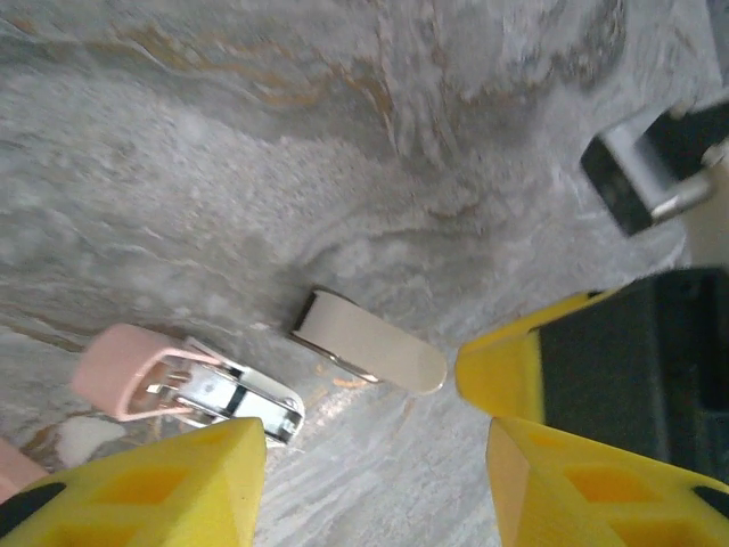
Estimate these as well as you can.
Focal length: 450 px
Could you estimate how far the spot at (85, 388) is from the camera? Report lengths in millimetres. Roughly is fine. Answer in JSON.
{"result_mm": 112}
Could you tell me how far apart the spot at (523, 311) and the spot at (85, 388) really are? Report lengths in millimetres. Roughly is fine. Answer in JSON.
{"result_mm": 251}
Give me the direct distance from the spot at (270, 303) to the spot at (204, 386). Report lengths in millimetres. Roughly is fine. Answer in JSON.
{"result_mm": 48}
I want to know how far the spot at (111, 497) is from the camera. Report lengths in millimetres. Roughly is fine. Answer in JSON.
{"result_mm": 63}
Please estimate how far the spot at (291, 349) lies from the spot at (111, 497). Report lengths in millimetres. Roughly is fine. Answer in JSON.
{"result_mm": 145}
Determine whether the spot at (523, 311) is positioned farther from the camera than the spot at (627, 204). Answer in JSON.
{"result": true}
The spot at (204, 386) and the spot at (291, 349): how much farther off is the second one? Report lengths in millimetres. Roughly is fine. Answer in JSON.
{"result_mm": 41}
